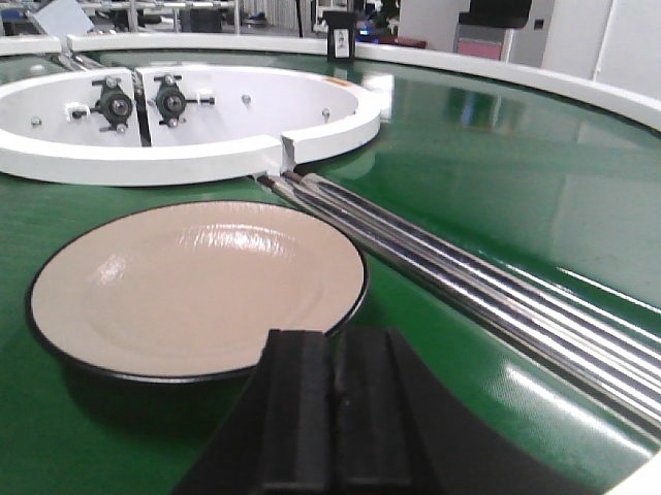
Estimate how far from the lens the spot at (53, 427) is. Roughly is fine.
around 11 inches
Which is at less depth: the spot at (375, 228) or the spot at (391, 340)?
the spot at (391, 340)
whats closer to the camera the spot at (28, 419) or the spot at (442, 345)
the spot at (28, 419)
